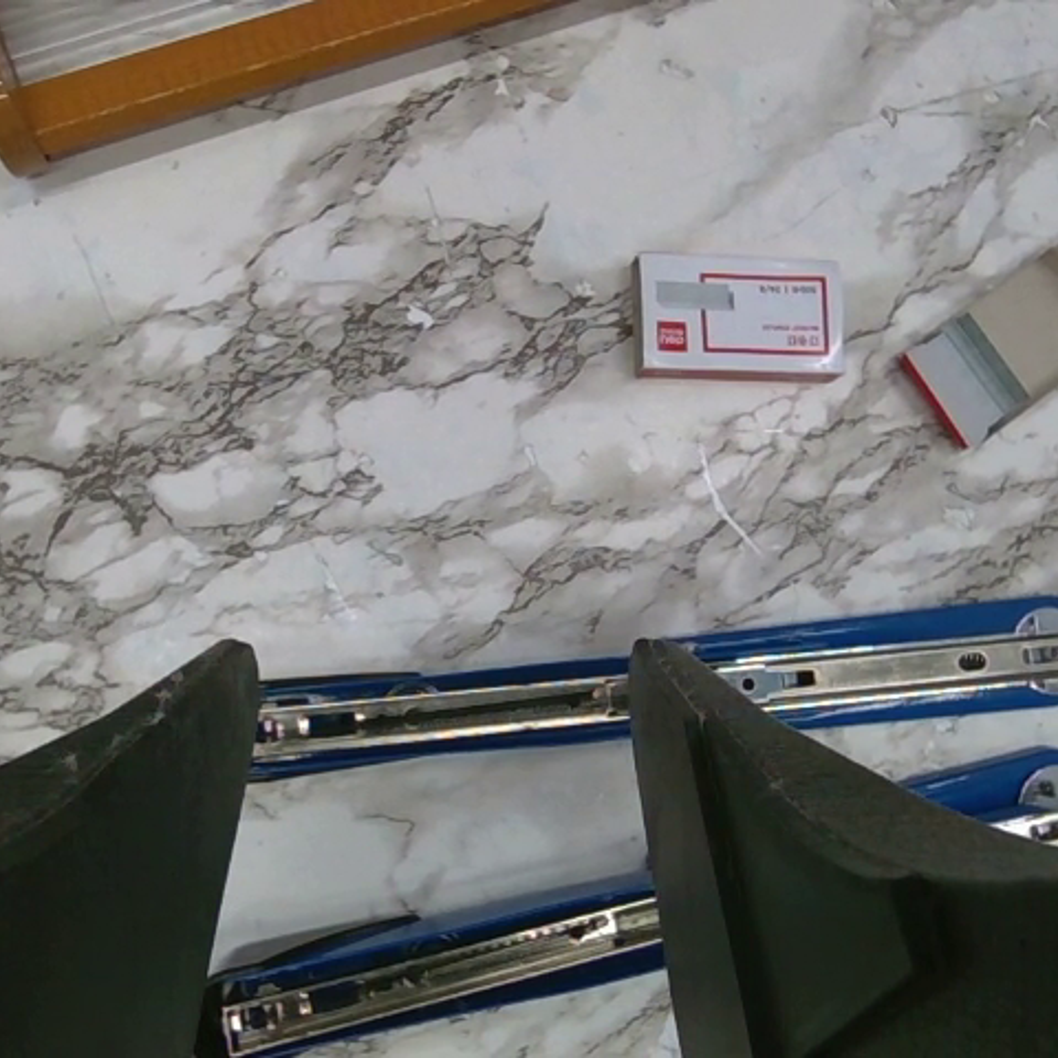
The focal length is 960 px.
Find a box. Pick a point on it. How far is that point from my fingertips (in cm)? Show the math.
Where the fingertips would meet: at (446, 661), depth ≈ 14.9 cm
Box: at (741, 314), depth ≈ 31.0 cm
Ahead = object depth - fingertip depth = 31.0 - 14.9 = 16.1 cm
Right of the fingertips ≈ 8.8 cm
Down from the fingertips ≈ -9.2 cm
Total distance = √(ahead² + right² + down²) = √(16.1² + 8.8² + (-9.2)²) = 20.5 cm
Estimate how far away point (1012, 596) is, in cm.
31.9
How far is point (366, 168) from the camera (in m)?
0.312
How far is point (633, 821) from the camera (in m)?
0.296
